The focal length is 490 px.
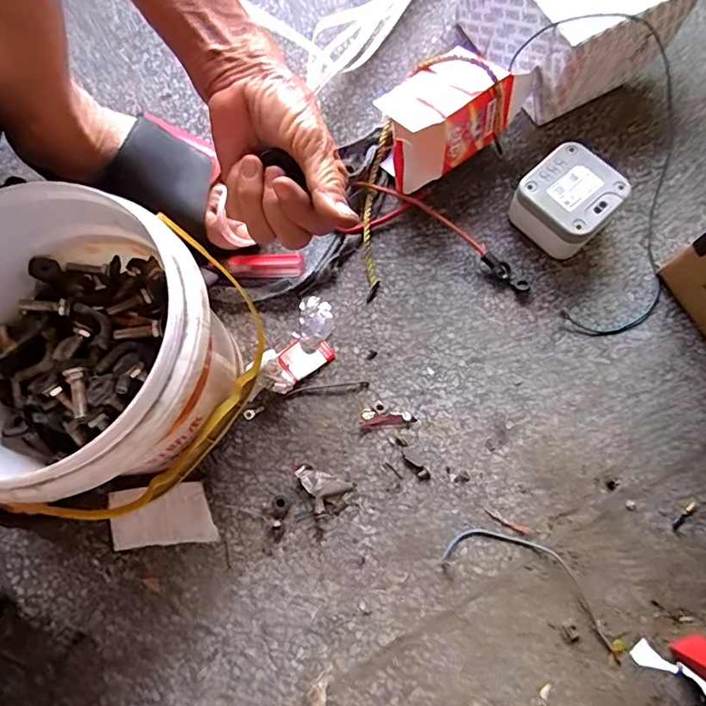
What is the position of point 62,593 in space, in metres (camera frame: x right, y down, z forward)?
(-0.222, 0.184, 0.378)

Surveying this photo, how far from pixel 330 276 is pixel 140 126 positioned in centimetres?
19.6

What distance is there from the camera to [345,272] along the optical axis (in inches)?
16.96

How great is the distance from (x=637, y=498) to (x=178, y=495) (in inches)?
13.83

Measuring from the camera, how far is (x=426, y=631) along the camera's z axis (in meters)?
0.355

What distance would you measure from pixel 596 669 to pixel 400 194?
0.395m

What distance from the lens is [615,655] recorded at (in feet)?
1.121

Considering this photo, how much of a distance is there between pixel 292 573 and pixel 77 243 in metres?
0.283

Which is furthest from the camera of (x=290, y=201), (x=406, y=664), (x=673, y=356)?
(x=673, y=356)

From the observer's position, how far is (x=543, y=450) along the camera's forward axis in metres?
0.382

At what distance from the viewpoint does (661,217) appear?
16.89 inches

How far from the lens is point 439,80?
406mm

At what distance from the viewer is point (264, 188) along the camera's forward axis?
0.954ft

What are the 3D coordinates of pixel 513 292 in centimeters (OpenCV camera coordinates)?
(13.9, -5.2, 41.6)

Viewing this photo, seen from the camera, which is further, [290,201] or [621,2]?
[621,2]

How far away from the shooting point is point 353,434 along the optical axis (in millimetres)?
395

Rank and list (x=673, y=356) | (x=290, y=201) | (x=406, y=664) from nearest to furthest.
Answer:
(x=290, y=201) → (x=406, y=664) → (x=673, y=356)

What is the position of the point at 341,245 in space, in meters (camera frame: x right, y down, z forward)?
(-0.010, -0.096, 0.432)

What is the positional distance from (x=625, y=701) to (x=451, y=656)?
120mm

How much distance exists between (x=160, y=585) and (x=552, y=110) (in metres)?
0.521

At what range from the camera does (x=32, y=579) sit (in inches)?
15.04

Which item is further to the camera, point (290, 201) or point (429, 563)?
point (429, 563)

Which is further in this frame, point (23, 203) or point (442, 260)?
point (442, 260)
